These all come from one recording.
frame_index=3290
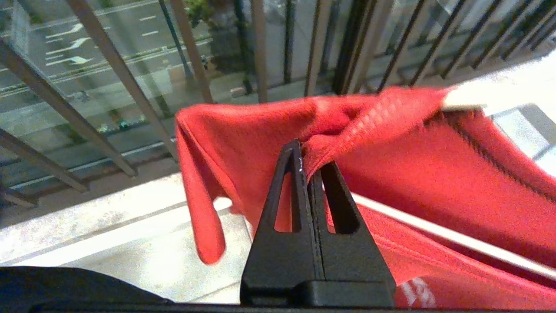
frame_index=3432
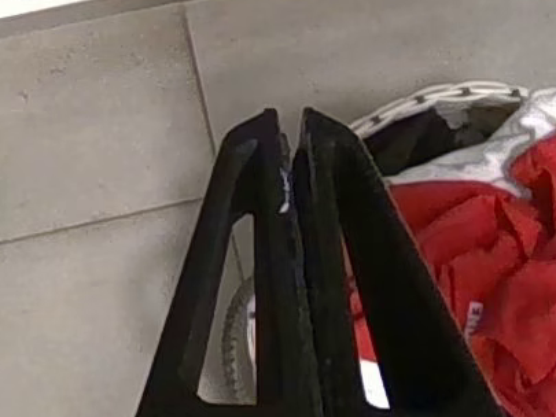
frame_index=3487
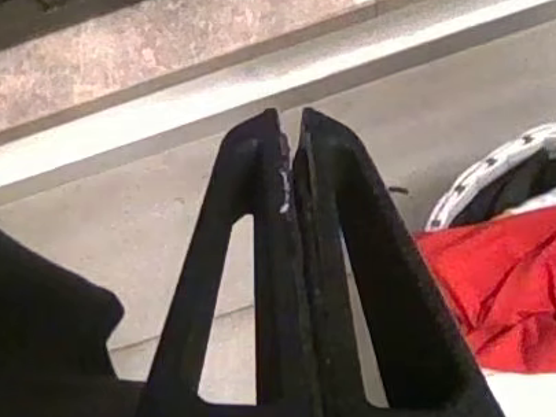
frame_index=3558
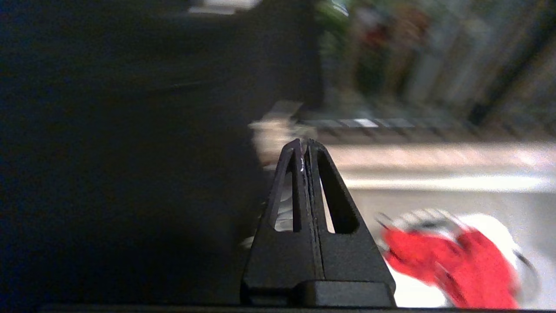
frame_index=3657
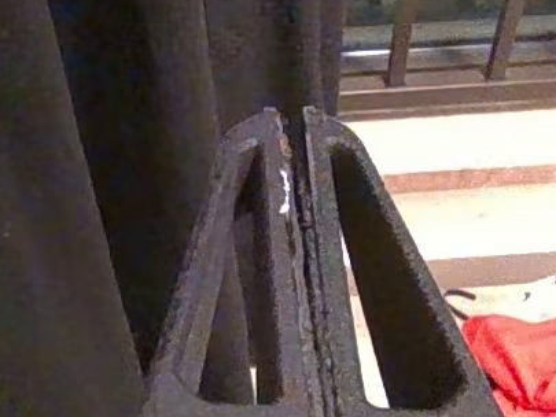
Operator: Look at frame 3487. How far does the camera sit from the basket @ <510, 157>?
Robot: Roughly 0.895 meters
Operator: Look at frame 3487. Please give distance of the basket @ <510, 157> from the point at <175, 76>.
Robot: Roughly 0.375 meters
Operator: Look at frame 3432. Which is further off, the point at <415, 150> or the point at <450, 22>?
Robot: The point at <450, 22>
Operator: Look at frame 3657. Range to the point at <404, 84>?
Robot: Roughly 1.157 meters
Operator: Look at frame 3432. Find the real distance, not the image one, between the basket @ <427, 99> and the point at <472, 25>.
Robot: Roughly 0.371 meters
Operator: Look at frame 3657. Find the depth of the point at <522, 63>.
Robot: Roughly 1.177 meters
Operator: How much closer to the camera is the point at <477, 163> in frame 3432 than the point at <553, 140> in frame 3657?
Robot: 0.398 meters
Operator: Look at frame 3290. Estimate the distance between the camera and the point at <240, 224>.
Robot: Roughly 1.054 meters
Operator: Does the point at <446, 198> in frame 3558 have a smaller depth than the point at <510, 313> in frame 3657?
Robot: No
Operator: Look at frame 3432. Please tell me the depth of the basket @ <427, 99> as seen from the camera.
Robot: Roughly 0.796 meters
